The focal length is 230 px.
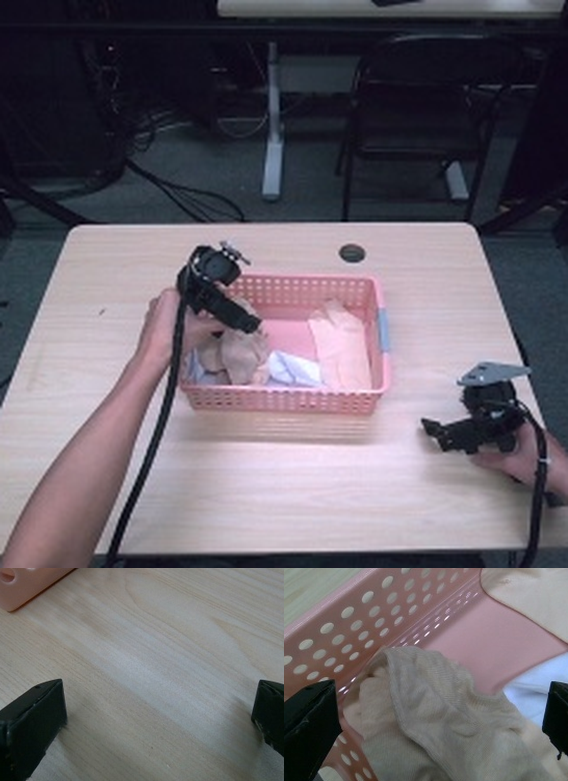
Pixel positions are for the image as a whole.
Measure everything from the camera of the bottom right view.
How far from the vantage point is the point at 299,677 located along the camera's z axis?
14.4cm

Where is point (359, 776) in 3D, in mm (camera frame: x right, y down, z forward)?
(-43, 66, 143)

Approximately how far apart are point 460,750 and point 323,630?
0.370 ft

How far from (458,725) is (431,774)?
1.44 inches

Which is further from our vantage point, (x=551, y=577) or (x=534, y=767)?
(x=551, y=577)

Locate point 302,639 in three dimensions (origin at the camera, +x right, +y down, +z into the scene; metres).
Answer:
(-0.069, -0.020, 0.123)

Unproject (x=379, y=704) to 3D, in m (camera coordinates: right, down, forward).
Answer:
(-0.034, 0.022, 0.161)

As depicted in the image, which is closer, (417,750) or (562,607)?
(417,750)

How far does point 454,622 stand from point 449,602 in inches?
0.73

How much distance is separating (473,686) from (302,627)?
12.2 centimetres

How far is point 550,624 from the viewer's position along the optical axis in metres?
0.199

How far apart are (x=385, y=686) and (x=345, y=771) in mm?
64

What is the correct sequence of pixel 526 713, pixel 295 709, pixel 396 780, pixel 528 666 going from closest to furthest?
pixel 295 709
pixel 396 780
pixel 526 713
pixel 528 666

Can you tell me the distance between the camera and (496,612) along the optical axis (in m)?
0.205

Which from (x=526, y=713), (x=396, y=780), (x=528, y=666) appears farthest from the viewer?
(x=528, y=666)

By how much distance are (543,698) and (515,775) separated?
6.4 cm

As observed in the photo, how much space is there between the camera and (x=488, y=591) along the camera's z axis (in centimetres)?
20.6

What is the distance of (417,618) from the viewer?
0.196 meters

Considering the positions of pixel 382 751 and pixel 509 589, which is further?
pixel 509 589

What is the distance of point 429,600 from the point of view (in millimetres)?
187

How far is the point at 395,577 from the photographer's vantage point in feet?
0.453

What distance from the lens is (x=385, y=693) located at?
16.3 cm

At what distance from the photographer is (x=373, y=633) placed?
168 mm
